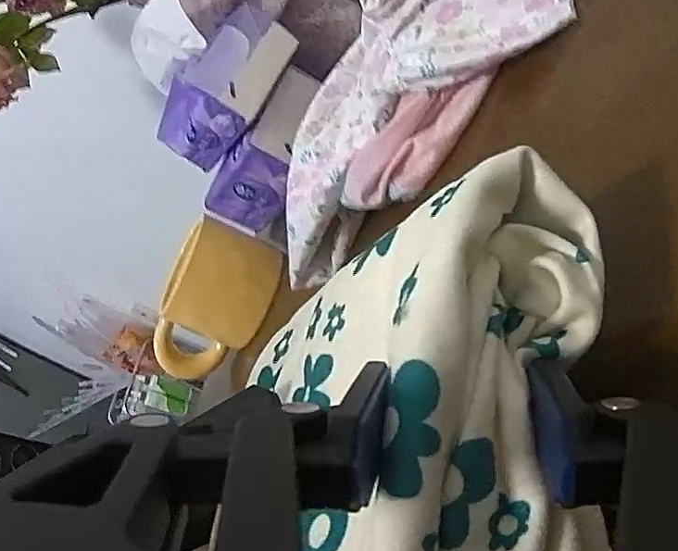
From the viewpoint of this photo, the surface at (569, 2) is 299 millimeters away.
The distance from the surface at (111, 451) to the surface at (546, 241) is 101 millimeters.
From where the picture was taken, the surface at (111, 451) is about 92 millimeters away.
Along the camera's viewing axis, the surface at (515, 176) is 151 millimeters out.
